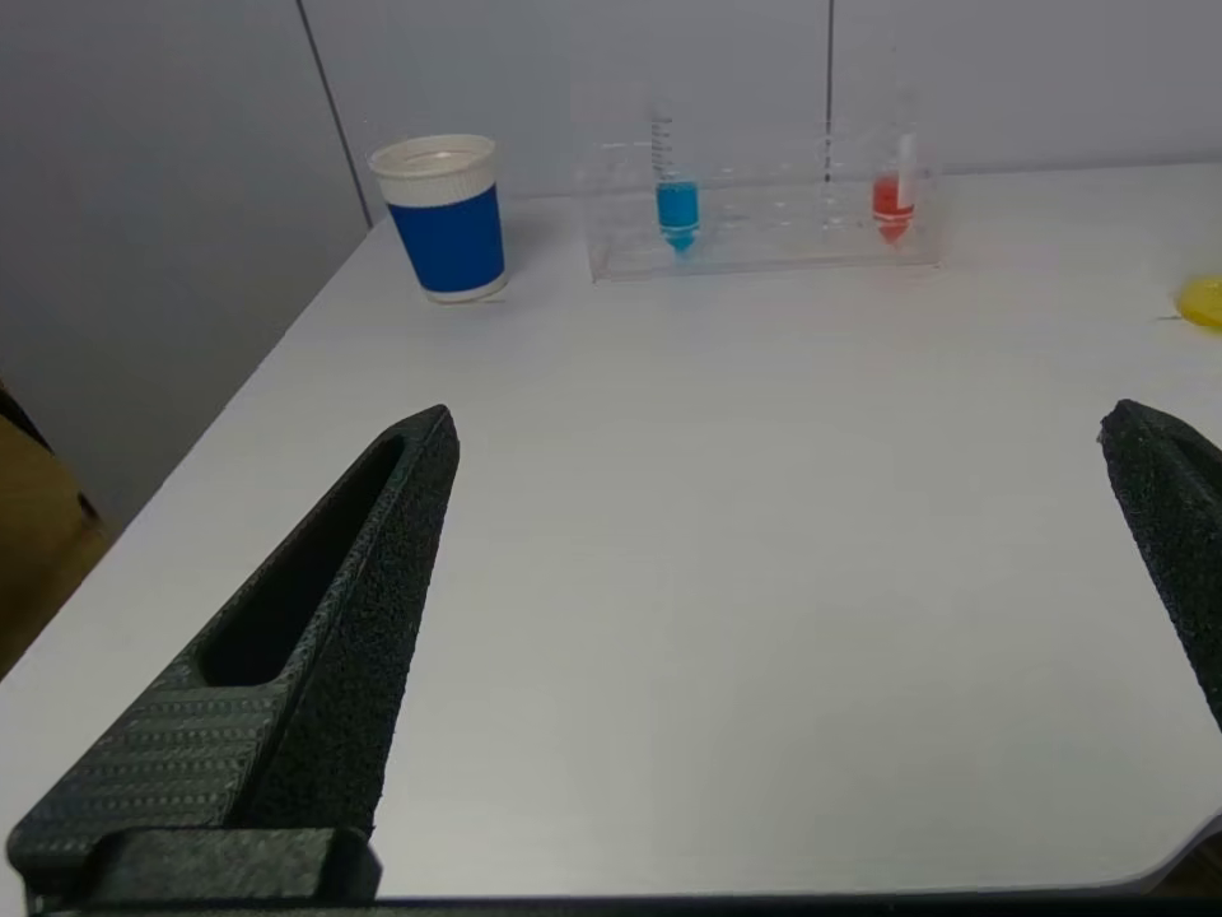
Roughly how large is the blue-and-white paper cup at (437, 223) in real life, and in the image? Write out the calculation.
Real span ≈ 11.2 cm
Edges: (430, 136), (444, 301)
Apparent span = √((444 − 430)² + (301 − 136)²) = 166 px
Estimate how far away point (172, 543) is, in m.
0.376
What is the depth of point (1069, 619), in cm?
31.3
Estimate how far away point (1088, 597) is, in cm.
32.0
